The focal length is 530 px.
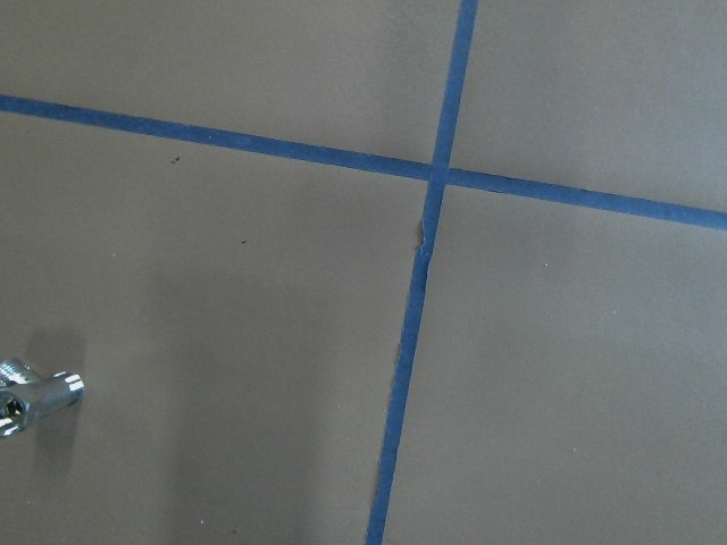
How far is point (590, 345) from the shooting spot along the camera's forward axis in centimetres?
31.4

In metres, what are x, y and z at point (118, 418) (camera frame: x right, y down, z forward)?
(-0.151, 0.091, 0.323)

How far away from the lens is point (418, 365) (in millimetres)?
317

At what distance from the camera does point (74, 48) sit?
32.1cm

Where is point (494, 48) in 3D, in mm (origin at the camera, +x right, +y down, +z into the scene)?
(77, -133, 314)

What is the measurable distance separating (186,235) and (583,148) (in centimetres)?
24.4

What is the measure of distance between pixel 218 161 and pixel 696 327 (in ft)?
1.00

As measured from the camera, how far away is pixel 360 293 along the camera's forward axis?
0.32 m

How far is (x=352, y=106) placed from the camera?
0.32 m

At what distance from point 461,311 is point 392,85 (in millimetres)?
142

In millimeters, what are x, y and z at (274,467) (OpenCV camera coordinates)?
(-55, 120, 321)

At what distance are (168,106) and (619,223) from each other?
28.1cm

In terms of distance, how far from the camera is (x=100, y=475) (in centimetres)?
32.3

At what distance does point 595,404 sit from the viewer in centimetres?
31.5

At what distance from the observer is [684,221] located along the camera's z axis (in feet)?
1.02

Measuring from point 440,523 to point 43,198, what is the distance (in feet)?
1.03

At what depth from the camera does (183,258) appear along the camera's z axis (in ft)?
1.05

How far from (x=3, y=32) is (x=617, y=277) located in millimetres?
403
